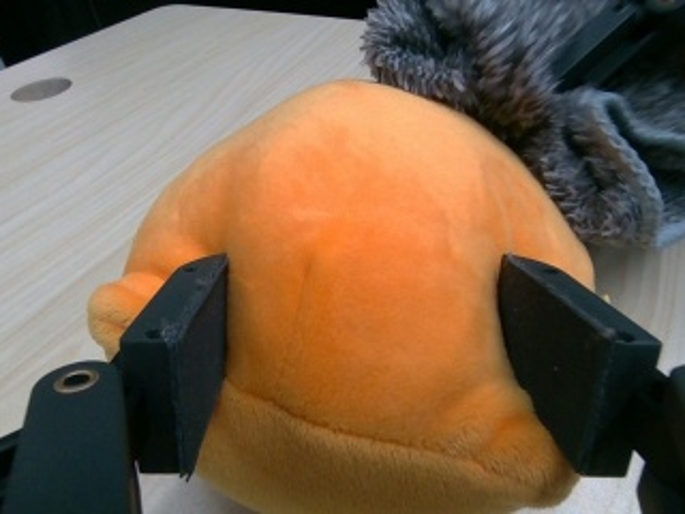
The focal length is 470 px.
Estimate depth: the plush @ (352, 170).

approx. 3.5 in

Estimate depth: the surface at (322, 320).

approx. 3.2 in

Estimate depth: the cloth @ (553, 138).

approx. 5.1 in

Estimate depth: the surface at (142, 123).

approx. 13.0 in

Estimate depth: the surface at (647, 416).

approx. 2.6 in

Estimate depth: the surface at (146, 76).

approx. 15.5 in

